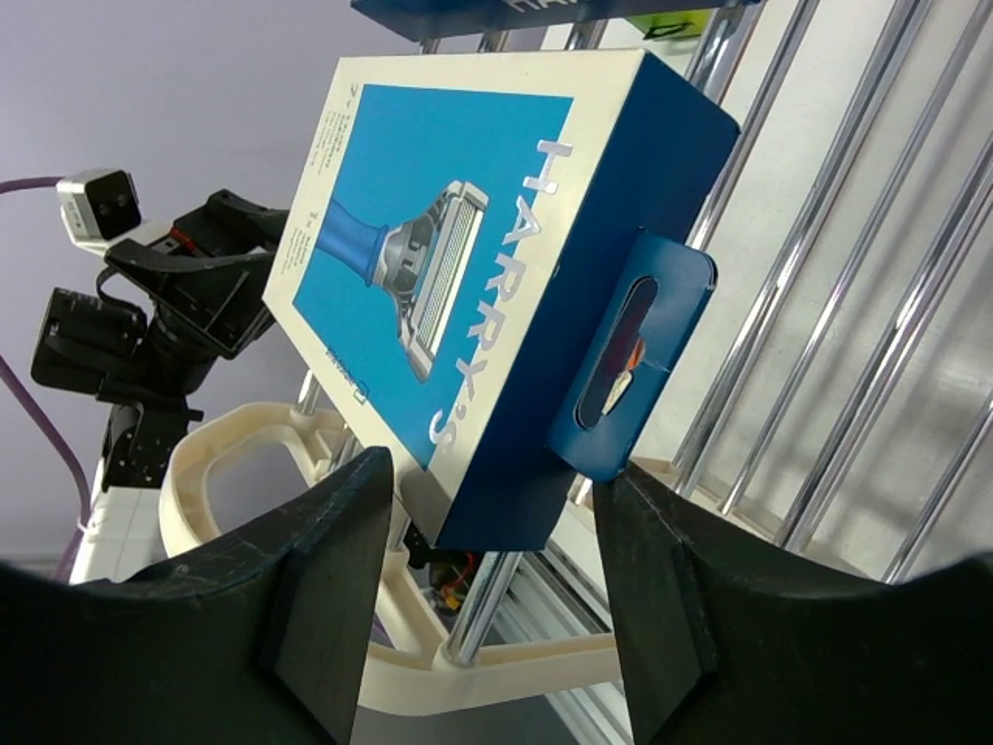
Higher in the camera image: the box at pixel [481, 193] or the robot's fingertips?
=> the box at pixel [481, 193]
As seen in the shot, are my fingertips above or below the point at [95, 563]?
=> above
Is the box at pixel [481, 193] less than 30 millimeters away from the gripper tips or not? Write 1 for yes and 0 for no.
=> 0
